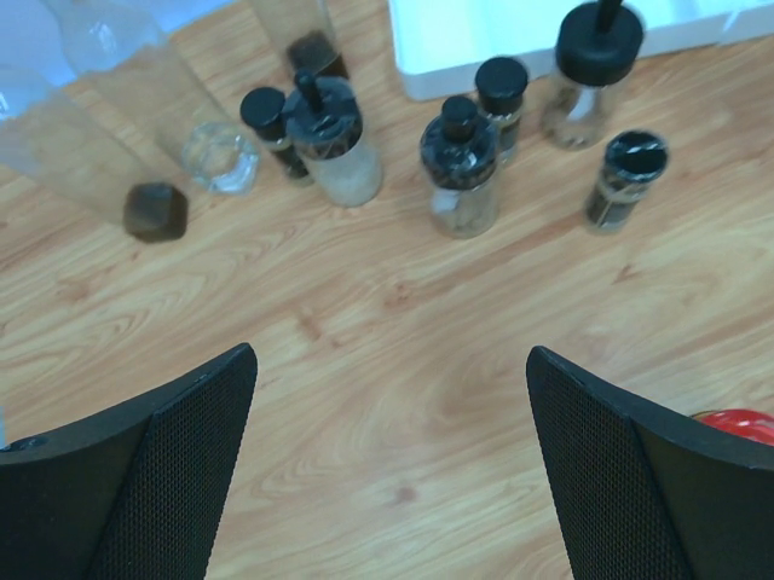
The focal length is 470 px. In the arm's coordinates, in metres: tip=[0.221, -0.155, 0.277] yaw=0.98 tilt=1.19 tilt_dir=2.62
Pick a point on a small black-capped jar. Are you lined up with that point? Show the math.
Small black-capped jar: at (261, 108)
Where the gripper would land if lowered vertically: (446, 415)
Error right in the image ≈ -0.136 m
Error up in the image ≈ 0.236 m
Image right, in the arm's axes = (cos(yaw), sin(yaw)) = (cos(0.98), sin(0.98)) = (0.557, 0.830)
Image up, in the arm's axes = (-sin(yaw), cos(yaw)) = (-0.830, 0.557)
Move = error right × image right + error up × image up = -0.136 × (0.557, 0.830) + 0.236 × (-0.830, 0.557) = (-0.272, 0.019) m
New position = tip + move = (0.221, -0.155) + (-0.272, 0.019) = (-0.051, -0.136) m
Distance to move = √((-0.272)² + 0.019²) = 0.273 m
Lined up (within 0.02 m)? 0.273 ≥ 0.02, so no
